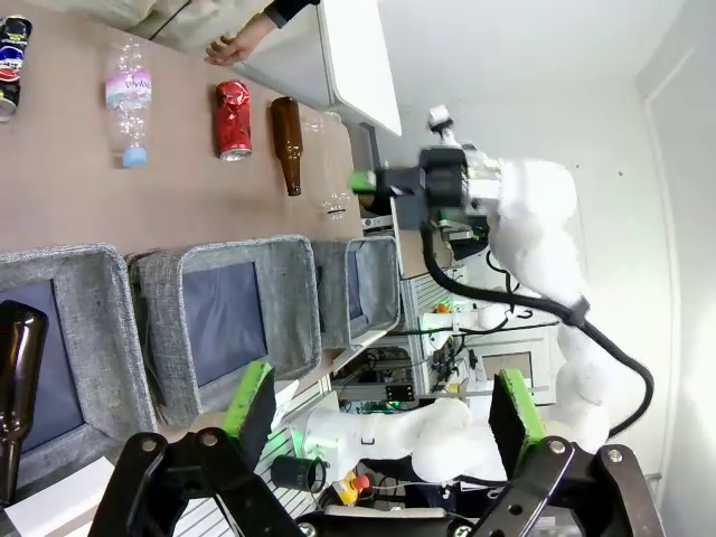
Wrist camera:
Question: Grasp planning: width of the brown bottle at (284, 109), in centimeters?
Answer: 5.4cm

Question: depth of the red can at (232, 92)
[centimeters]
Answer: 58.3cm

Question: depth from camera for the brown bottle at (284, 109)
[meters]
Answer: 0.733m

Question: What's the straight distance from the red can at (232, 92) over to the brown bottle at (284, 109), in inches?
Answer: 6.5in

